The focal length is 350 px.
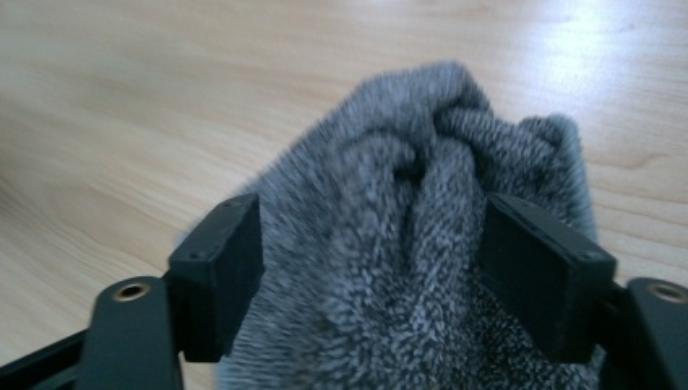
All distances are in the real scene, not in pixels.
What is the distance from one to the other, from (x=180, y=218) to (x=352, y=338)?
4.74 inches

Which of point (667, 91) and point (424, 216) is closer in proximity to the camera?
point (424, 216)

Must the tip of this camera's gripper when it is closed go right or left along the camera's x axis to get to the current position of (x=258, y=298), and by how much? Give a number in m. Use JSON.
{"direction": "left", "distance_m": 0.041}

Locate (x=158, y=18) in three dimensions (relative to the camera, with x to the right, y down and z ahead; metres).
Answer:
(-0.149, -0.142, 0.282)

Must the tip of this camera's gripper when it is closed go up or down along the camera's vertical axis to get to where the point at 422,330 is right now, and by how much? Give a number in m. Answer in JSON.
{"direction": "down", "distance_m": 0.028}

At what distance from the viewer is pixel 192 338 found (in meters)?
0.07

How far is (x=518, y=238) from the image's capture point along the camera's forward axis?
0.265ft

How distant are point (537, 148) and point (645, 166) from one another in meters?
0.07

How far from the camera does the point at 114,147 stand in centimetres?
20.8

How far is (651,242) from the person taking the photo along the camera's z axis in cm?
13.8

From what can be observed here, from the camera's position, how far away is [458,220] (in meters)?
0.11

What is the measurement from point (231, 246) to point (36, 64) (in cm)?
30.8

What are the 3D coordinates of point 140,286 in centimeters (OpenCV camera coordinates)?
(-3.7, 1.7, 6.4)

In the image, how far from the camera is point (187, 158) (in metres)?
0.20

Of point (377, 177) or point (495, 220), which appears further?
point (377, 177)

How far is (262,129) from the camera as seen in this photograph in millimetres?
199

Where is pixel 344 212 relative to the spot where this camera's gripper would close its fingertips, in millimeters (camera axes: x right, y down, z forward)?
(-8, -1, 2)

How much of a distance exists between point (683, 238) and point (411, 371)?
13.0 centimetres

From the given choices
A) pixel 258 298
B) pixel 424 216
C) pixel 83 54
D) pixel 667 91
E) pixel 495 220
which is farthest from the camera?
pixel 83 54

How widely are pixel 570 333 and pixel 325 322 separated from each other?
0.182ft

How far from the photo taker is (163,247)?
0.17m

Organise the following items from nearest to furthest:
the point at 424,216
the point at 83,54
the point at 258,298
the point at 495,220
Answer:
the point at 495,220
the point at 424,216
the point at 258,298
the point at 83,54

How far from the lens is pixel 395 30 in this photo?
0.23m

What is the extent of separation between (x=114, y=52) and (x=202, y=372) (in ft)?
0.83

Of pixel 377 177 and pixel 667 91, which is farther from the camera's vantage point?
pixel 667 91

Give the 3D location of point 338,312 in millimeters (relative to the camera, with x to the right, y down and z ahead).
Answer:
(-1, 31, 93)

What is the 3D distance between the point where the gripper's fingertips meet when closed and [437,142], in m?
0.05
